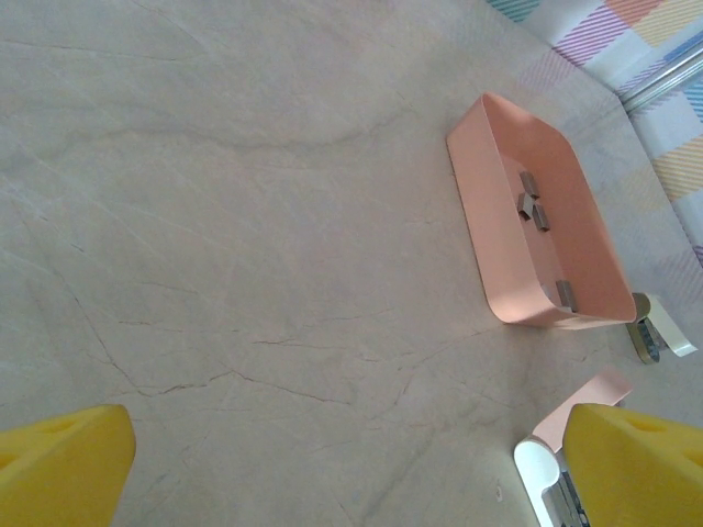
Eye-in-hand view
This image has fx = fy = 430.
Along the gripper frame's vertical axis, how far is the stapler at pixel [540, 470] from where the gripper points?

Down 133 millimetres.

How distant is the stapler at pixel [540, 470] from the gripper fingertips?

Approx. 195 millimetres.

